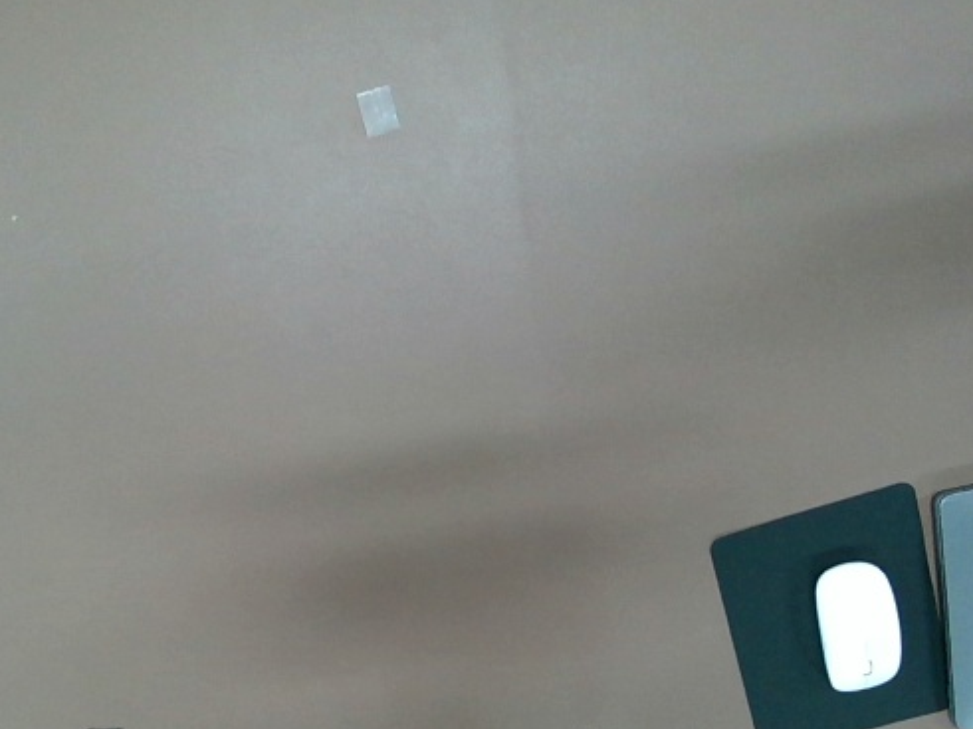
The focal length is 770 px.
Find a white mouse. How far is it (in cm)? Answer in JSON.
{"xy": [861, 634], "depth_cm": 59.9}
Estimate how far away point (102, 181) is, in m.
0.556
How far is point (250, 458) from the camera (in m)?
0.601
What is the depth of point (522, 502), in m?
0.602
